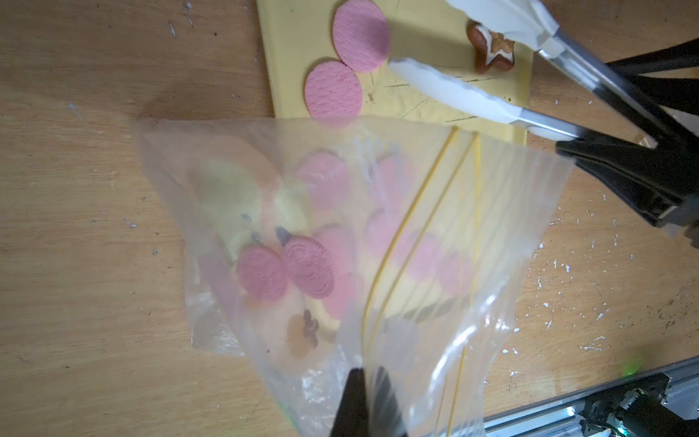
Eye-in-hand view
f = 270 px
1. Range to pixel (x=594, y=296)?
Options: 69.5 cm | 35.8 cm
35.8 cm
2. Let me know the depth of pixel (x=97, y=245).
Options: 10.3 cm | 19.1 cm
19.1 cm
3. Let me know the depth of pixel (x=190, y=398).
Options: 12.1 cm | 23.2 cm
23.2 cm
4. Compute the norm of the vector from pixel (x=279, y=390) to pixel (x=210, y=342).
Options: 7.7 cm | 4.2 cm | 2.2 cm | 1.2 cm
7.7 cm
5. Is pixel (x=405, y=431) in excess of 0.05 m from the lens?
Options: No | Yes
Yes
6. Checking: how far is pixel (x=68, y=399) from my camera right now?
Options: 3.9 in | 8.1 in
8.1 in
